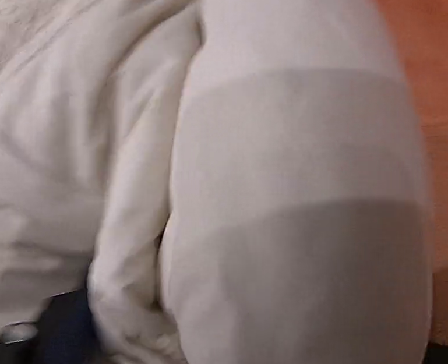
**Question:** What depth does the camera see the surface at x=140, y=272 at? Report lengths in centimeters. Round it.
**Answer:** 8 cm

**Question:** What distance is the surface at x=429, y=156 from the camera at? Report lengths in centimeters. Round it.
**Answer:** 9 cm

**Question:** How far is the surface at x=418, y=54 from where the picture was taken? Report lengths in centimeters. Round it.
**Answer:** 10 cm

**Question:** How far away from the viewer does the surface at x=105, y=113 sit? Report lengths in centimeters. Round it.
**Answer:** 9 cm

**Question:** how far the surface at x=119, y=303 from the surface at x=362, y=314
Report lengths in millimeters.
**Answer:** 55 mm

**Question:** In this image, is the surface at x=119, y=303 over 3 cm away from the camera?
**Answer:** Yes

